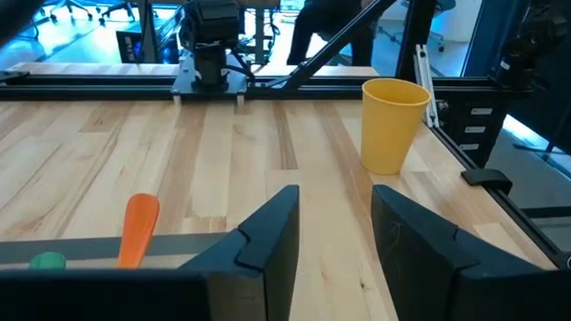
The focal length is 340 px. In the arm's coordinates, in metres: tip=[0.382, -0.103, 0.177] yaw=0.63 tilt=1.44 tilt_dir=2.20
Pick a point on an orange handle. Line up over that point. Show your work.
Orange handle: at (138, 226)
Spot straight below the gripper: below the image
Offset right in the image ≈ -0.109 m
Offset up in the image ≈ 0.067 m
Image right, in the arm's axes = (cos(yaw), sin(yaw)) = (cos(0.63), sin(0.63)) = (0.808, 0.589)
Image up, in the arm's axes = (-sin(yaw), cos(yaw)) = (-0.589, 0.808)
Move = offset right × image right + offset up × image up = -0.109 × (0.808, 0.589) + 0.067 × (-0.589, 0.808) = (-0.128, -0.010) m
New position = tip + move = (0.382, -0.103) + (-0.128, -0.010) = (0.254, -0.113) m
Distance to move = √((-0.128)² + (-0.010)²) = 0.128 m
Lined up to begin with (within 0.02 m)? 0.128 ≥ 0.02, so no
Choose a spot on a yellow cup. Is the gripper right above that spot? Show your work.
Yellow cup: at (394, 124)
Spot straight below the gripper: below the image
Offset right in the image ≈ 0.093 m
Offset up in the image ≈ 0.272 m
Image right, in the arm's axes = (cos(yaw), sin(yaw)) = (cos(0.63), sin(0.63)) = (0.808, 0.589)
Image up, in the arm's axes = (-sin(yaw), cos(yaw)) = (-0.589, 0.808)
Move = offset right × image right + offset up × image up = 0.093 × (0.808, 0.589) + 0.272 × (-0.589, 0.808) = (-0.085, 0.275) m
New position = tip + move = (0.382, -0.103) + (-0.085, 0.275) = (0.297, 0.172) m
Distance to move = √((-0.085)² + 0.275²) = 0.288 m
Lined up (within 0.02 m)? 0.288 ≥ 0.02, so no
